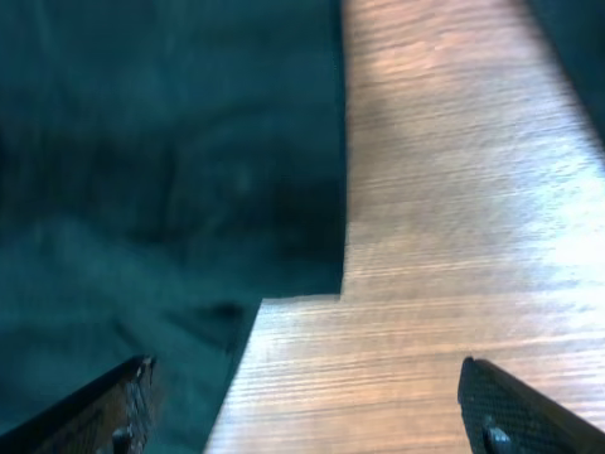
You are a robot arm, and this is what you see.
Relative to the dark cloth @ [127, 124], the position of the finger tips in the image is lower.
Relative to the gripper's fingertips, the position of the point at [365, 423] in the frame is lower.
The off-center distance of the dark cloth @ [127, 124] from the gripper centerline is 6.4 centimeters to the left.
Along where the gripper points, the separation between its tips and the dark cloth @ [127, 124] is 7.3 centimeters.
